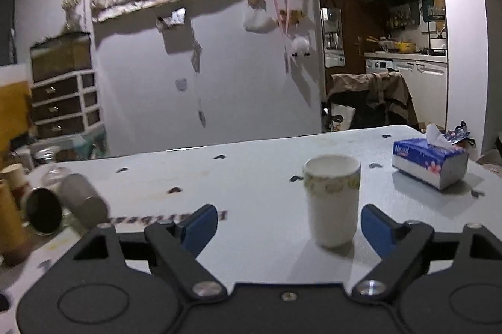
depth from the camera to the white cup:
283 millimeters
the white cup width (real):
57 millimeters
